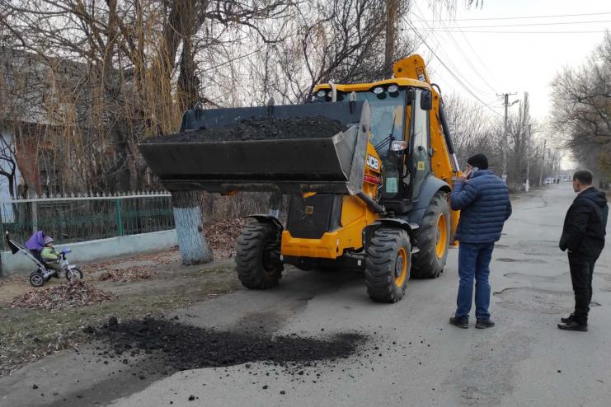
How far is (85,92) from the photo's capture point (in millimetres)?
8367

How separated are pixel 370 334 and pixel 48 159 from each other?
698 centimetres

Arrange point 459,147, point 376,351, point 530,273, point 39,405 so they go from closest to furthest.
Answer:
point 39,405 < point 376,351 < point 530,273 < point 459,147

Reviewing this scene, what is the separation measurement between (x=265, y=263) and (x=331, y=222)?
1.42m

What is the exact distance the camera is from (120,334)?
191 inches

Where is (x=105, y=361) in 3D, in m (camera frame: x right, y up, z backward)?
(-1.77, -1.40, -4.22)

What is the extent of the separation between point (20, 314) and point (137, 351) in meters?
2.21

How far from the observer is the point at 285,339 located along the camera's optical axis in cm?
485

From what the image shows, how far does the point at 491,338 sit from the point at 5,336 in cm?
490

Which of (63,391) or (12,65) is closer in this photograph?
(63,391)

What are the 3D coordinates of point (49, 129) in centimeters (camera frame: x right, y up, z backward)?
(-447, 129, -834)

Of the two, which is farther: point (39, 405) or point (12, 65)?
point (12, 65)

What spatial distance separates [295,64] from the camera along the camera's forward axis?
12211mm

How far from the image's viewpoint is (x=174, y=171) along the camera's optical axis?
17.9ft

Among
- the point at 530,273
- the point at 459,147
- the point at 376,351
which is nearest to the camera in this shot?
the point at 376,351

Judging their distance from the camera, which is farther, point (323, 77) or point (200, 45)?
point (323, 77)

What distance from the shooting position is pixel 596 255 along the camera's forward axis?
17.1ft

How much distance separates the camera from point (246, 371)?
13.4 ft

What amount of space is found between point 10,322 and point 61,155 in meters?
4.19

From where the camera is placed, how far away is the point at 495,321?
5.46 meters

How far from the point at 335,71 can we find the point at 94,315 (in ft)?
26.7

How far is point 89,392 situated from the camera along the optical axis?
3.68 meters

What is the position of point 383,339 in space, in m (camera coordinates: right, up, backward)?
(0.80, -1.39, -4.90)
